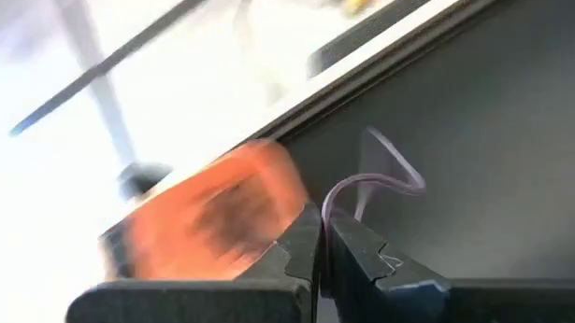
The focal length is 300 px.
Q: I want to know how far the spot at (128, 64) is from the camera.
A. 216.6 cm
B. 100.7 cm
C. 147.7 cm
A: C
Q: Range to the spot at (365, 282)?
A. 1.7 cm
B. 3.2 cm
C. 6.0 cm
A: C
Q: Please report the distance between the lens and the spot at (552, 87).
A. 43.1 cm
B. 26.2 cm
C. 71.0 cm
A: B
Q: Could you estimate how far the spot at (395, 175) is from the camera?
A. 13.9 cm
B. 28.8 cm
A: B
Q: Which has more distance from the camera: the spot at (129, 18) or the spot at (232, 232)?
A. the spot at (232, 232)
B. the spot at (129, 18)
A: B
